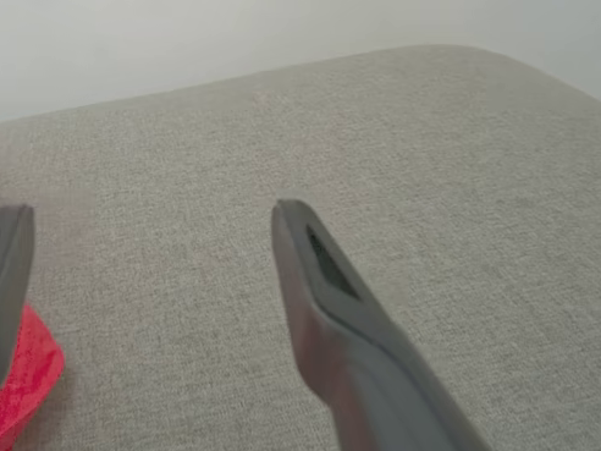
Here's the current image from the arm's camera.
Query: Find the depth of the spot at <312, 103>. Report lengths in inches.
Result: 15.6
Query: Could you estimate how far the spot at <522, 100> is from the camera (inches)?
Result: 15.7
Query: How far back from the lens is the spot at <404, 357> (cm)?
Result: 8.2
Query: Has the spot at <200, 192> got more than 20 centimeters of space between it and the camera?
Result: yes
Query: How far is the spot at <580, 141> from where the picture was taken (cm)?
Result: 35.1
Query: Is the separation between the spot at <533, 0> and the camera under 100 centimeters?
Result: yes
